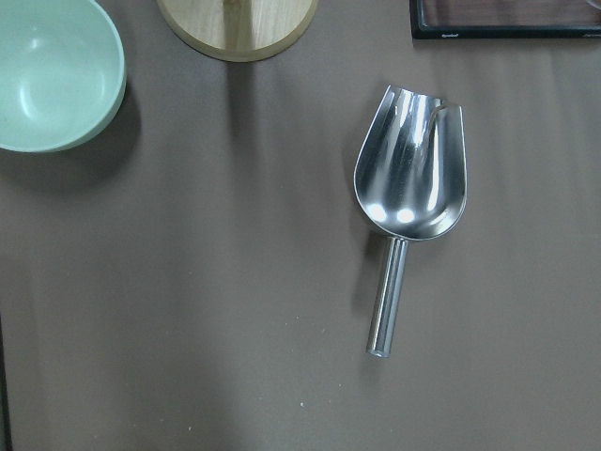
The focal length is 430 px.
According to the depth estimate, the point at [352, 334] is 38.5 cm from the camera.
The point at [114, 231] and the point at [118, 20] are 19.0 cm apart.
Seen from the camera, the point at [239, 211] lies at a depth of 38.4 cm.
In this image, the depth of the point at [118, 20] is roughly 38.8 cm.
